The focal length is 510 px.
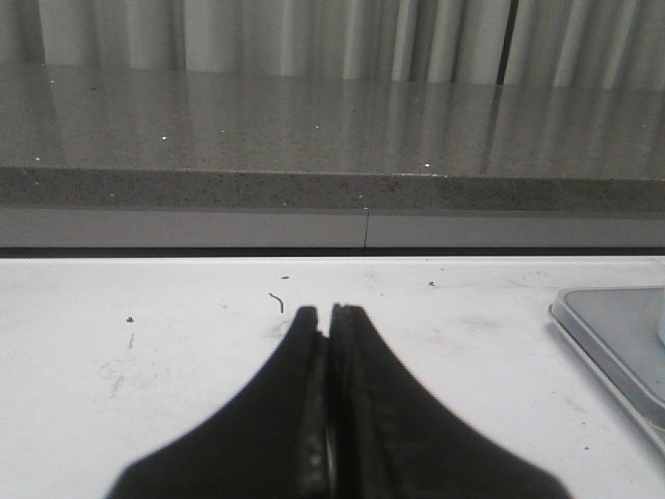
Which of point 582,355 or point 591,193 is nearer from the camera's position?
point 582,355

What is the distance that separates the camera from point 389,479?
61 mm

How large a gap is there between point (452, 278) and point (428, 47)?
747 millimetres

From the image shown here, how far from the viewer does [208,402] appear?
349mm

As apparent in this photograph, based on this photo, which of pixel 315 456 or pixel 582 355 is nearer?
pixel 315 456

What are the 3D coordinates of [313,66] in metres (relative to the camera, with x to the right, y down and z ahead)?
(-0.044, -0.353, 1.125)

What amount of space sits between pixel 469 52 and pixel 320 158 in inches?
28.31

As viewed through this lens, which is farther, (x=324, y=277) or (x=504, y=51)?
(x=504, y=51)

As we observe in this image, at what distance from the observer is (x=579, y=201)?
1.803 feet

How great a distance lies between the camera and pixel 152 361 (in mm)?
385

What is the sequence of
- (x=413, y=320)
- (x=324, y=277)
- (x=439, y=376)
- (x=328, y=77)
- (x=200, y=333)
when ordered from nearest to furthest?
(x=439, y=376), (x=200, y=333), (x=413, y=320), (x=324, y=277), (x=328, y=77)

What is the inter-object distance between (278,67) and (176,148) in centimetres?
58.2

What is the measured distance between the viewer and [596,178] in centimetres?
54.3

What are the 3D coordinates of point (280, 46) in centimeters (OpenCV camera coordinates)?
(-11.2, -37.7, 107.2)

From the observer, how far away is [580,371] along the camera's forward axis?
398 millimetres

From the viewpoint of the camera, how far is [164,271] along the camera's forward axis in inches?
19.95

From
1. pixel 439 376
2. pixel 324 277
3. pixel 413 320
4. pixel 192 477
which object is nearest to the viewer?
pixel 192 477

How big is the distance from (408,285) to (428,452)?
45.0 centimetres

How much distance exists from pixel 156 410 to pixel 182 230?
22.3 cm

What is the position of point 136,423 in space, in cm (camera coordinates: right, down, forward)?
(-12.6, 12.6, 32.9)

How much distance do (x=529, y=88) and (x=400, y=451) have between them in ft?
3.775

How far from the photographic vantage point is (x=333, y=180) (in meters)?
0.516

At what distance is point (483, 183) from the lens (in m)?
0.531
